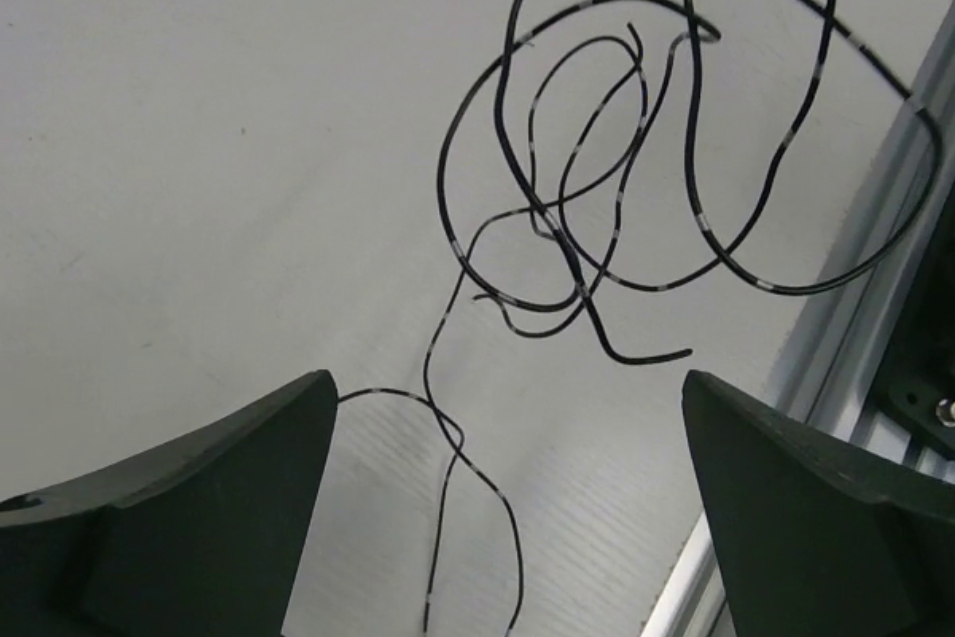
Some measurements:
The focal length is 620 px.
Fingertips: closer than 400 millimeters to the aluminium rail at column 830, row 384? yes
